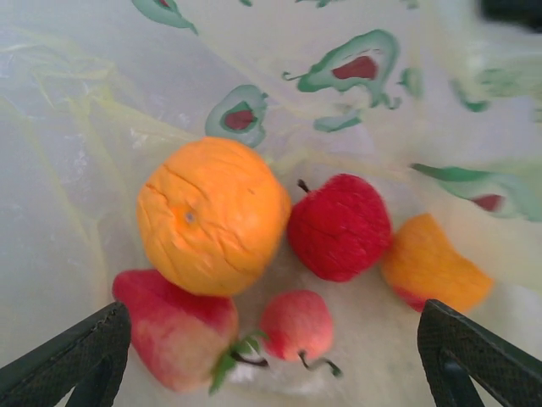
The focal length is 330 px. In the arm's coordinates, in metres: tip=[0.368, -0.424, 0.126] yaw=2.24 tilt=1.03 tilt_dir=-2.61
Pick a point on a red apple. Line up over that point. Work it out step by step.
Red apple: pixel (339, 226)
Where the gripper would land: (239, 353)
Gap right in the image ≈ 0.052 m
Gap up in the image ≈ 0.066 m
Image right, in the arm's axes = (cos(yaw), sin(yaw)) = (cos(2.24), sin(2.24)) = (-0.620, 0.784)
Image up, in the arm's axes = (-sin(yaw), cos(yaw)) = (-0.784, -0.620)
Move = gap right × image right + gap up × image up = 0.052 × (-0.620, 0.784) + 0.066 × (-0.784, -0.620) = (-0.084, 0.000) m
Goal = tip + move = (0.368, -0.424) + (-0.084, 0.000) = (0.284, -0.424) m
Distance to move = √((-0.084)² + 0.000²) = 0.084 m
Lined up already (within 0.02 m)? 0.084 ≥ 0.02, so no
